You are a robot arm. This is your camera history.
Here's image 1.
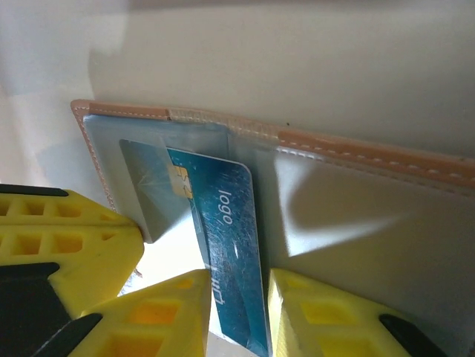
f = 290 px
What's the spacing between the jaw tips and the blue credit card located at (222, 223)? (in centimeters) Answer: 2.1 cm
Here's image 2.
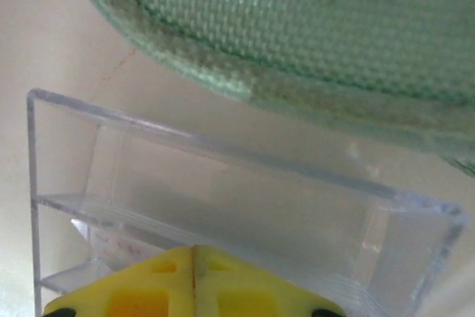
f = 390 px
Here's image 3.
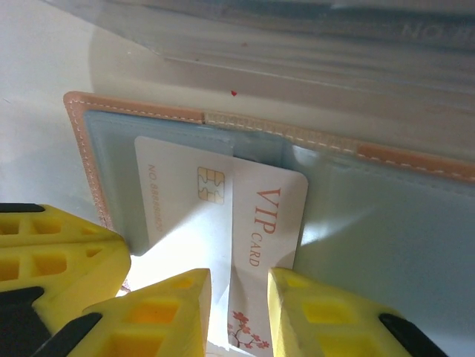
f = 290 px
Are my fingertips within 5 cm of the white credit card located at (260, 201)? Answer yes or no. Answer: Yes
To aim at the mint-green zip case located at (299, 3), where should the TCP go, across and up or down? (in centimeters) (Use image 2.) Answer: Right 1.3 cm, then up 6.4 cm
